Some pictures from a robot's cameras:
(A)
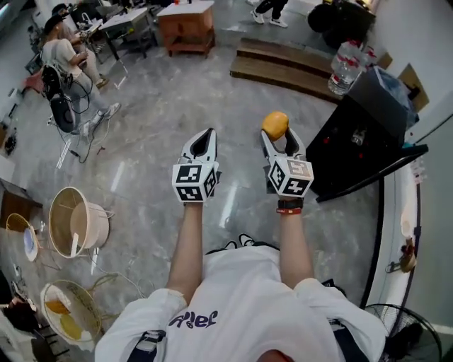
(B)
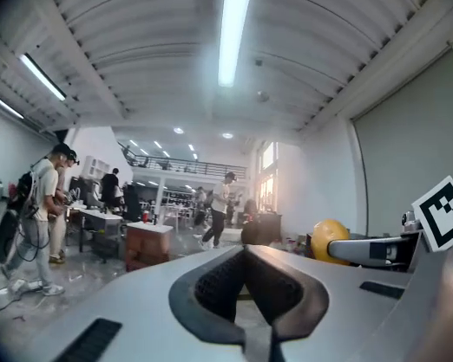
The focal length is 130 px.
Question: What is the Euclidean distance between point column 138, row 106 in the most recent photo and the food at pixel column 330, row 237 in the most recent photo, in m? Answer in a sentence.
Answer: From point column 138, row 106 in the most recent photo to the food at pixel column 330, row 237 in the most recent photo it is 3.34m.

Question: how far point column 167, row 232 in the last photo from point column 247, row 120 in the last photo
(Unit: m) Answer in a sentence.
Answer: Measured point to point, point column 167, row 232 in the last photo and point column 247, row 120 in the last photo are 2.69m apart.

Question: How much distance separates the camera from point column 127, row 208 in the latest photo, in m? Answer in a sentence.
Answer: The depth at point column 127, row 208 in the latest photo is 2.50m.

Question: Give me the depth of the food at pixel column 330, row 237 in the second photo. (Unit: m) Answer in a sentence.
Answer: Looking through the camera, the food at pixel column 330, row 237 in the second photo is about 0.15m away.

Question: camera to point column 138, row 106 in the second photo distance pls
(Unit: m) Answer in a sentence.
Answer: The picture puts point column 138, row 106 in the second photo at a depth of 2.29m.

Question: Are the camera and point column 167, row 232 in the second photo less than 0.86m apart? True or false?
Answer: false

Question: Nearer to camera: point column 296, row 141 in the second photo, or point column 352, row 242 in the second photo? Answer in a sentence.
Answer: Looking at point column 296, row 141 in the second photo and point column 352, row 242 in the second photo, what sits nearer the lens is point column 352, row 242 in the second photo.

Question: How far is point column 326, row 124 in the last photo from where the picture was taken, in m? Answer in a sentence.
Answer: The picture puts point column 326, row 124 in the last photo at a depth of 1.96m.

